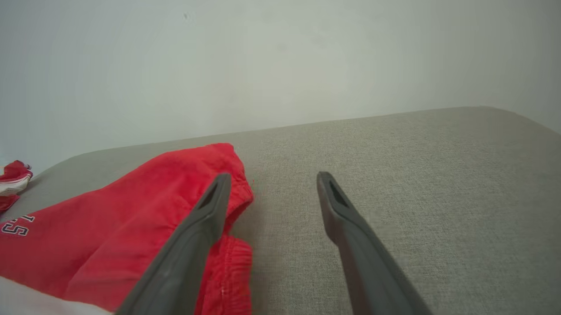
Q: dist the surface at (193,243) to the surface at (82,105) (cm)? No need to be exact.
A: 82
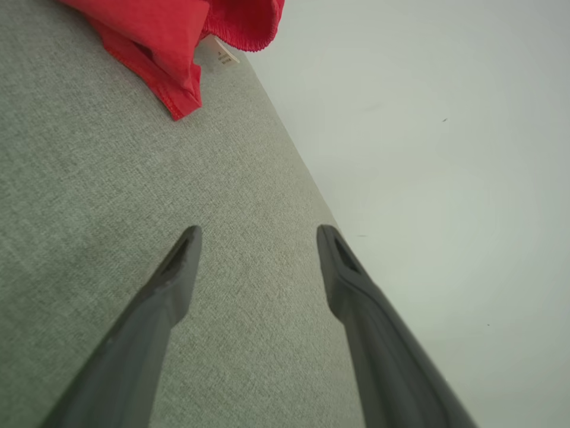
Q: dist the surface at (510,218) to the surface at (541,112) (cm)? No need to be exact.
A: 21
